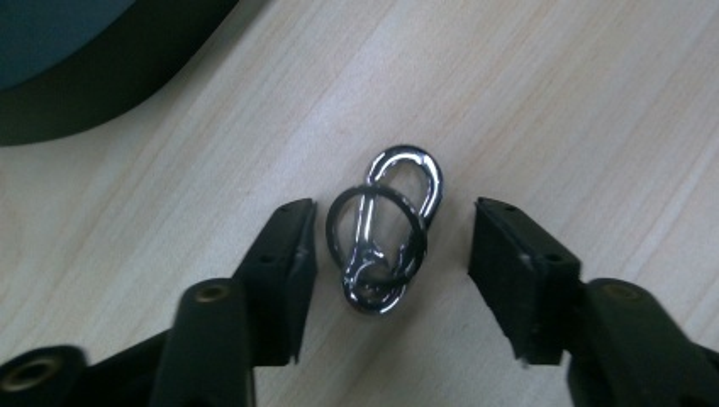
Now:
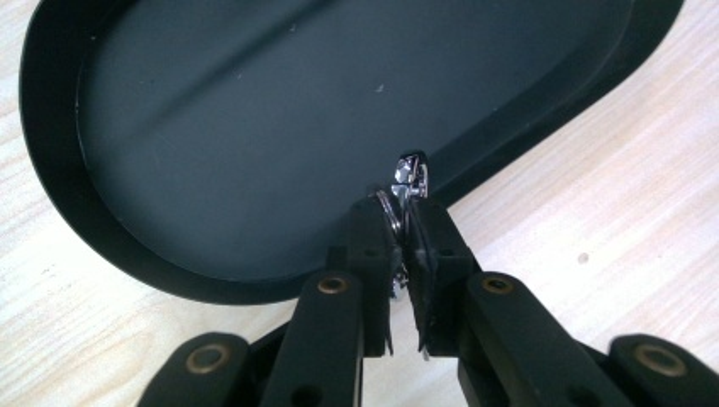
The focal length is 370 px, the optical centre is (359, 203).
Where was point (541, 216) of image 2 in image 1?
out of view
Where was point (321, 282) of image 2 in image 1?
on the gripper
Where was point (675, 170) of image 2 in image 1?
out of view
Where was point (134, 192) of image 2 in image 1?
out of view
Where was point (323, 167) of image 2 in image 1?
out of view
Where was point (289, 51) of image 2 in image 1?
out of view
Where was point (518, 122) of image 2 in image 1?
out of view
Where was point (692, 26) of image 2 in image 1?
out of view
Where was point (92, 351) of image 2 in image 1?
out of view
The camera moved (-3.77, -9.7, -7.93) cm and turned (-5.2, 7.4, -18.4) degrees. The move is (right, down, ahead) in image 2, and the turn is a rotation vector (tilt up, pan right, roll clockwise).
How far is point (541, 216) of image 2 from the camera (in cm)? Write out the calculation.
Same point in image 1: out of view, so can't triangulate
Estimated depth ~ 19.4 cm
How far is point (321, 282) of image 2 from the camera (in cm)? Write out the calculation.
Same point in image 1: it moves with the camera, so can't triangulate
Estimated depth ~ 7.4 cm
